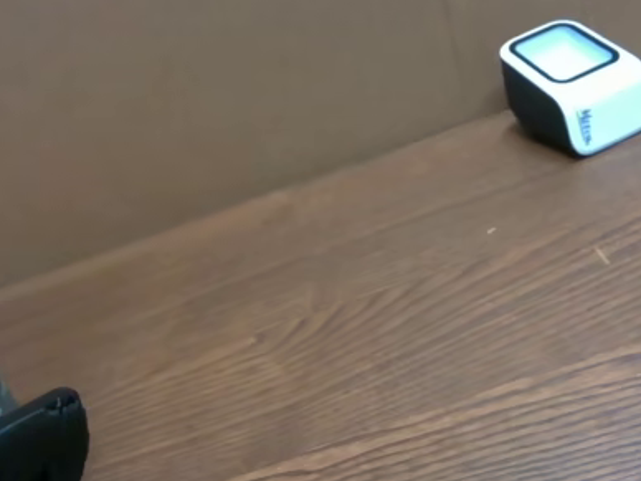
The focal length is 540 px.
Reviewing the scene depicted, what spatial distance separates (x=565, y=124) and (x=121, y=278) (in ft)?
1.539

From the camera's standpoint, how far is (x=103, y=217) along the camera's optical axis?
68.2 cm

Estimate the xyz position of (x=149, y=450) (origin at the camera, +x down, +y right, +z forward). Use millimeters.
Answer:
(135, -110, 357)

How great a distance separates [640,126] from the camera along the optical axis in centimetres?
45.7

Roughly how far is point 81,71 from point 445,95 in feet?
1.317

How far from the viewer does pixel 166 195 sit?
667 millimetres

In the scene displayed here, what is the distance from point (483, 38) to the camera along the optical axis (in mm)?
574

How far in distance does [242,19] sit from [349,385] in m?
0.407

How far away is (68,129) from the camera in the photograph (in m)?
0.627

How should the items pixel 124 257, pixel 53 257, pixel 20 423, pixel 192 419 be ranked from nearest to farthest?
pixel 20 423 → pixel 192 419 → pixel 124 257 → pixel 53 257

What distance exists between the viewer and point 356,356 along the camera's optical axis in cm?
35.8

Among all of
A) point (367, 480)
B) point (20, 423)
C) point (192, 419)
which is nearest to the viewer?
point (20, 423)

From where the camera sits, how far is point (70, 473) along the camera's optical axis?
0.300ft

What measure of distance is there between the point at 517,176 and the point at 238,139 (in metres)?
0.321

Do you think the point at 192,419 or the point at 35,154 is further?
the point at 35,154

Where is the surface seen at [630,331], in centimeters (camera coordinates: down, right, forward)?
(5.2, 17.6, 29.3)

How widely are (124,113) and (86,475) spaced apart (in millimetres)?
398

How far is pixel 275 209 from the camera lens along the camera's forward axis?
599 mm

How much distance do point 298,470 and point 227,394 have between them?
93 millimetres

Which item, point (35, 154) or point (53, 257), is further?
point (53, 257)

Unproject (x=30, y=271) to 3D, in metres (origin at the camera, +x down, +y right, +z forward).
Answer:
(0.040, -0.374, 0.722)

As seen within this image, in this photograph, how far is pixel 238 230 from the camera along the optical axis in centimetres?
58.6

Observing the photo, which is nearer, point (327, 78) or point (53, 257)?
point (327, 78)
